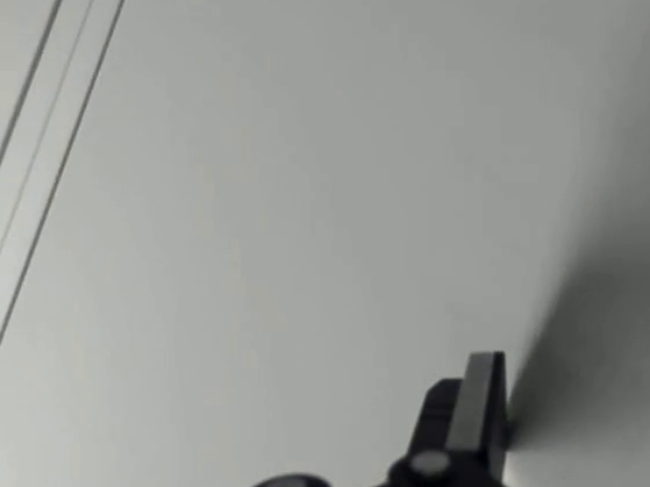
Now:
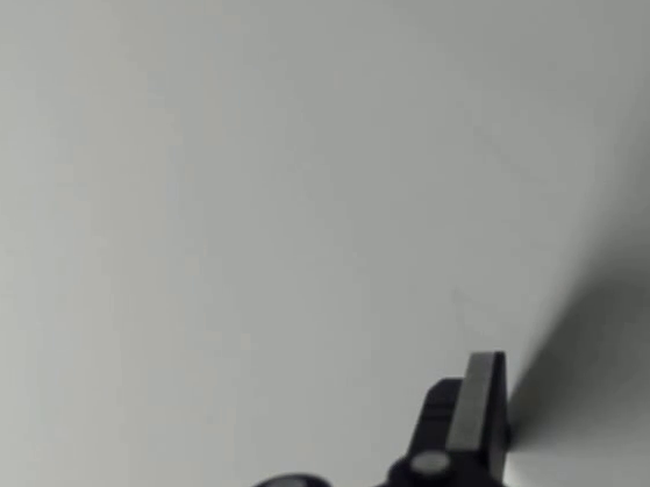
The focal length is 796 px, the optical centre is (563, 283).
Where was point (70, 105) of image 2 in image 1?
[170, 204]
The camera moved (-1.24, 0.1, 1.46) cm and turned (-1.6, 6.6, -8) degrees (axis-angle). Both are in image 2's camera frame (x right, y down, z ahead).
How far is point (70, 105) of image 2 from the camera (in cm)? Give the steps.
In image 1: (170, 204)
Lens distortion: small
With the camera's turn undone = (170, 204) rotated by (1.6, -6.6, 8) degrees = (65, 111)
Disparity in y = 111 - 105 = 6 px, too small to triangulate
Depth: about 51.0 cm
